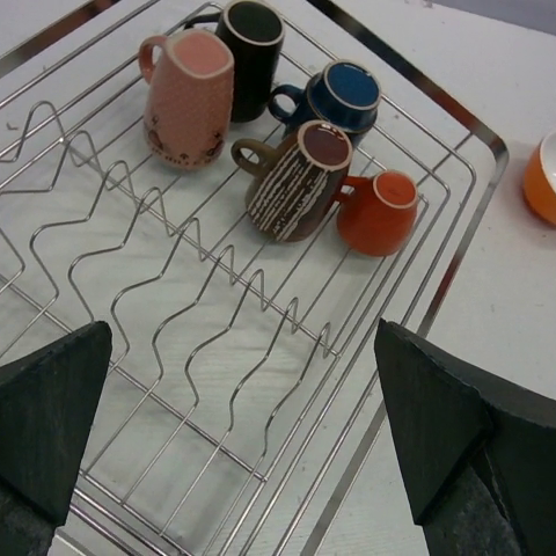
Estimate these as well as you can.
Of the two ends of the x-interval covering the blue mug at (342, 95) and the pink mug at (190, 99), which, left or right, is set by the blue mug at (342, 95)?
right
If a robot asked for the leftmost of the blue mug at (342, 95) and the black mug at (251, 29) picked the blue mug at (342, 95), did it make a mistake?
yes
